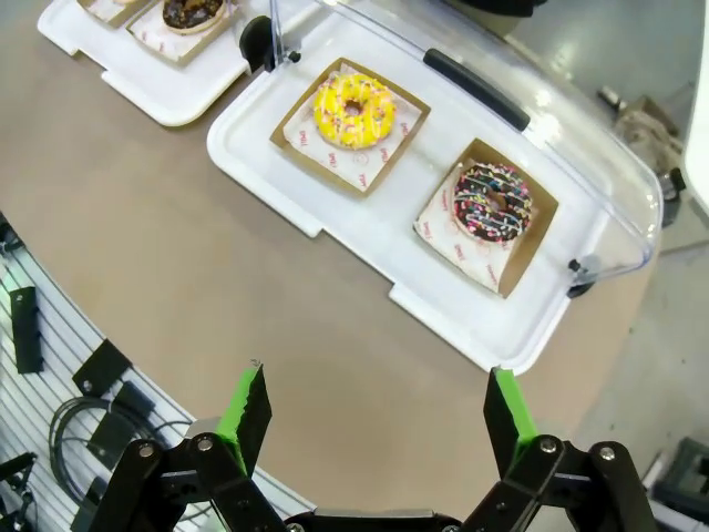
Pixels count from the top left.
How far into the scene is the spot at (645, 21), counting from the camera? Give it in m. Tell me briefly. Along the camera's viewing axis, the spot at (645, 21) is 1.65 meters out.
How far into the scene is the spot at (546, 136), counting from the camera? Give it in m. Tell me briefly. Along the camera's viewing axis, the spot at (546, 136) is 0.27 meters out.
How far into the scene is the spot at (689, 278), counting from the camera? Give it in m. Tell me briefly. Along the camera's viewing axis, the spot at (689, 278) is 1.42 meters out.
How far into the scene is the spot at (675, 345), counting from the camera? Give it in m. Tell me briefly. Along the camera's viewing axis, the spot at (675, 345) is 1.38 meters out.
